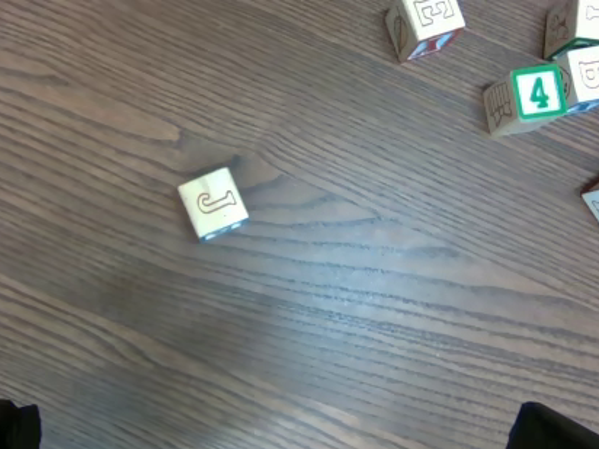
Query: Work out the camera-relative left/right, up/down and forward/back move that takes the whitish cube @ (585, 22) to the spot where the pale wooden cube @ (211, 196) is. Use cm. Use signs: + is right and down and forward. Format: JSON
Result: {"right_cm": -21.5, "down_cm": 10.4, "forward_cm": -1.6}
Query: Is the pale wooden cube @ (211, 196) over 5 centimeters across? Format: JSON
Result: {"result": false}
